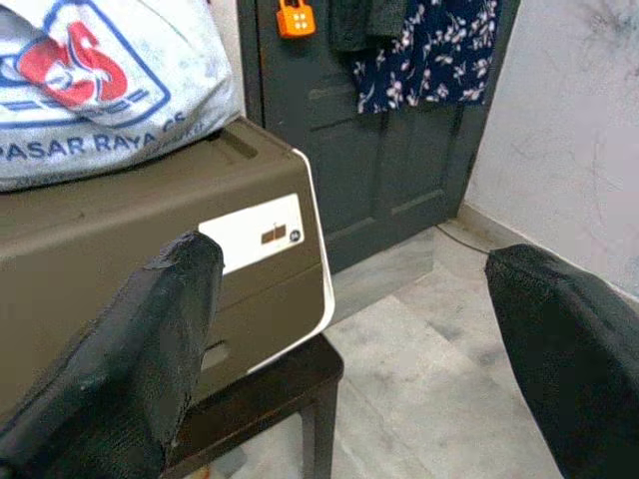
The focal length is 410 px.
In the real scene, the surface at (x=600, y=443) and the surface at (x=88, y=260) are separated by 0.307 metres, point to point.
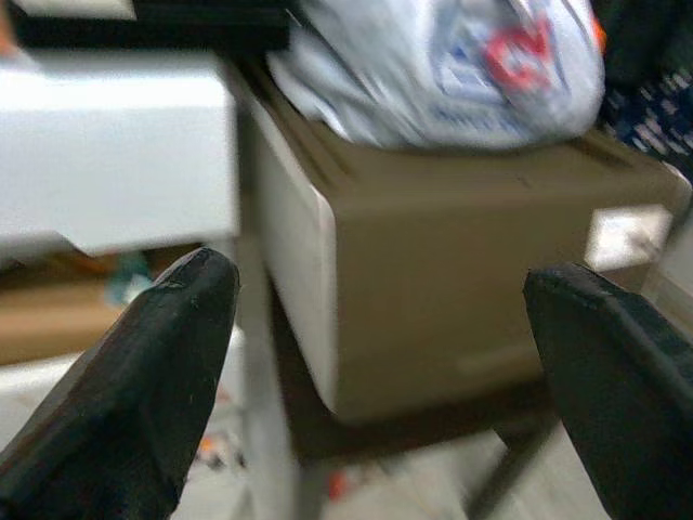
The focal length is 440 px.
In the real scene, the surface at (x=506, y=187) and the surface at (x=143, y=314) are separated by 0.335 metres, point to point.
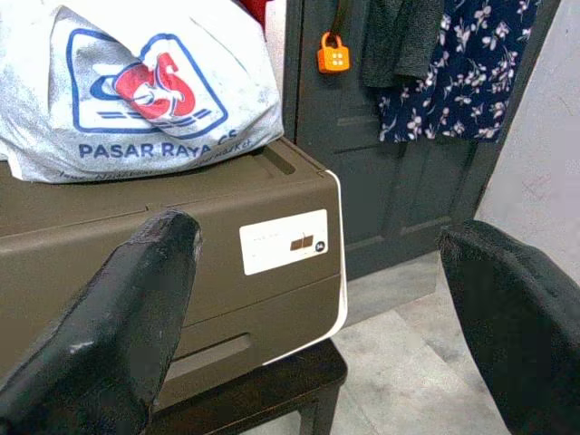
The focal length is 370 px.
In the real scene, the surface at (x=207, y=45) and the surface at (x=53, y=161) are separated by 0.195 metres, point to point.
